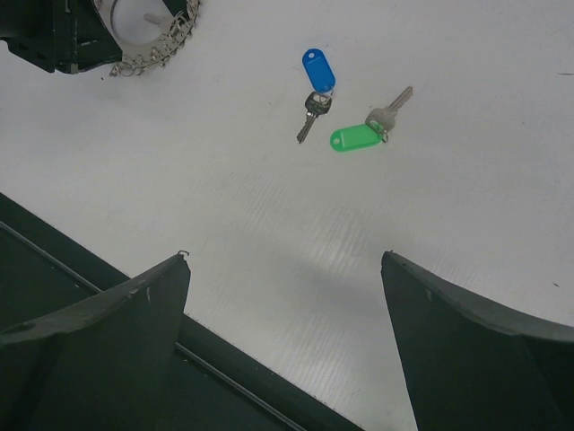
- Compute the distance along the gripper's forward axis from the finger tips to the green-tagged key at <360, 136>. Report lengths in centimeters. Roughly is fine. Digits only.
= 18
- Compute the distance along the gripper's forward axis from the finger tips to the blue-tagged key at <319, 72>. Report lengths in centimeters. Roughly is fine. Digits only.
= 24
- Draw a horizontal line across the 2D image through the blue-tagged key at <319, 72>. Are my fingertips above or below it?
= below
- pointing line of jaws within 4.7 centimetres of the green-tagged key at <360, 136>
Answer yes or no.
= no
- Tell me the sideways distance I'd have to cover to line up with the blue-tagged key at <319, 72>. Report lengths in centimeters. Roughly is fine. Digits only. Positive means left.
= -3
